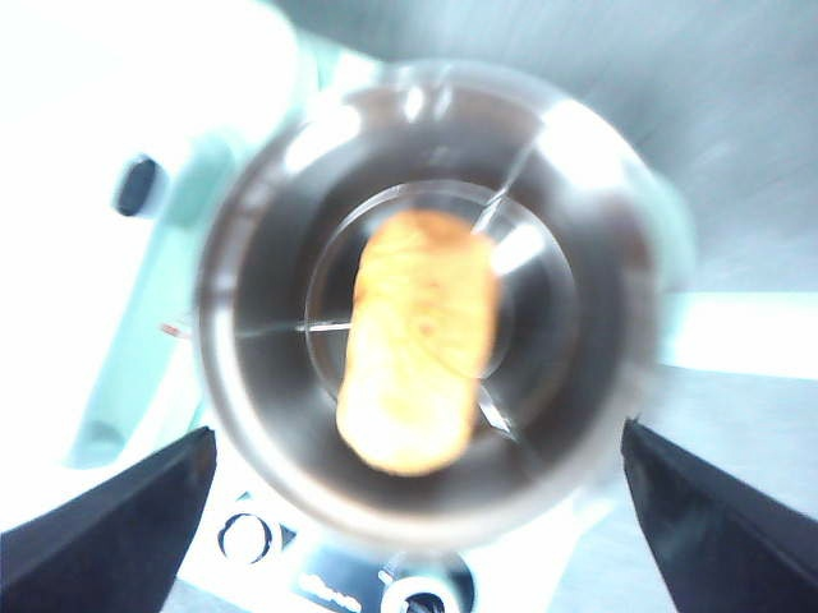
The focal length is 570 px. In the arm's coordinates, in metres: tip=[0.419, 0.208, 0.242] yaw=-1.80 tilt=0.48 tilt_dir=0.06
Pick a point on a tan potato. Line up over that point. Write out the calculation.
Tan potato: pixel (417, 339)
Where the gripper would land: (450, 412)
Error right in the picture ≈ -0.011 m
Error up in the picture ≈ 0.025 m
Picture right, in the arm's axes = (cos(yaw), sin(yaw)) = (cos(-1.80), sin(-1.80)) = (-0.227, -0.974)
Picture up, in the arm's axes = (-sin(yaw), cos(yaw)) = (0.974, -0.227)
Move = error right · picture right + error up · picture up = -0.011 · (-0.227, -0.974) + 0.025 · (0.974, -0.227) = (0.027, 0.005) m
Target = tip + move = (0.419, 0.208) + (0.027, 0.005) = (0.446, 0.213) m
Distance to move = √(0.027² + 0.005²) = 0.027 m
Lined up before moving (within 0.02 m)? 0.027 ≥ 0.02, so no
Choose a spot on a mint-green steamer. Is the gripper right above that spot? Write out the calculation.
Mint-green steamer: pixel (254, 319)
Where the gripper would land: (450, 412)
Error right in the picture ≈ -0.070 m
Error up in the picture ≈ 0.031 m
Picture right, in the arm's axes = (cos(yaw), sin(yaw)) = (cos(-1.80), sin(-1.80)) = (-0.227, -0.974)
Picture up, in the arm's axes = (-sin(yaw), cos(yaw)) = (0.974, -0.227)
Move = error right · picture right + error up · picture up = -0.070 · (-0.227, -0.974) + 0.031 · (0.974, -0.227) = (0.046, 0.061) m
Target = tip + move = (0.419, 0.208) + (0.046, 0.061) = (0.465, 0.269) m
Distance to move = √(0.046² + 0.061²) = 0.076 m
Lined up (within 0.02 m)? 0.076 ≥ 0.02, so no
